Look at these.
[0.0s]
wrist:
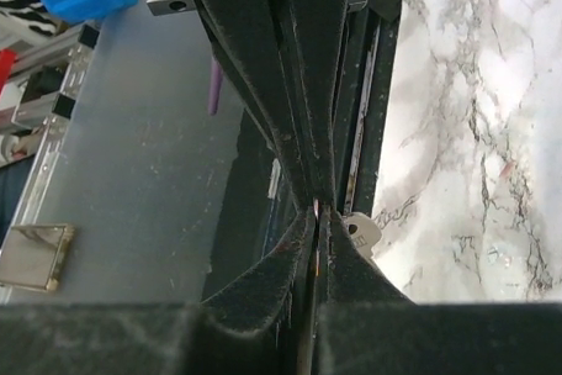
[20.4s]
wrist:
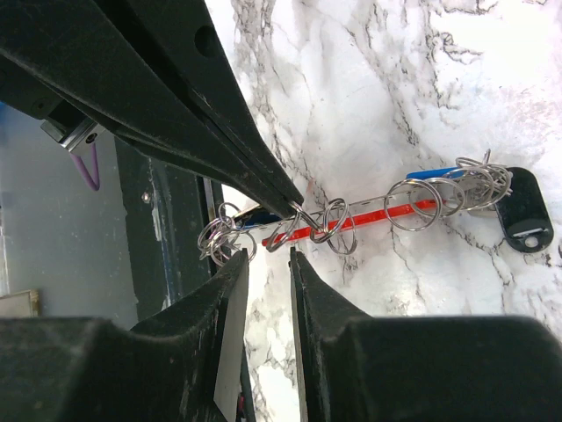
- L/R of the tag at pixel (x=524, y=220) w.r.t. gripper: right
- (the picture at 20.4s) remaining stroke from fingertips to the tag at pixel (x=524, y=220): 3.2cm
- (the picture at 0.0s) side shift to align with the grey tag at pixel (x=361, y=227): 1.4cm right
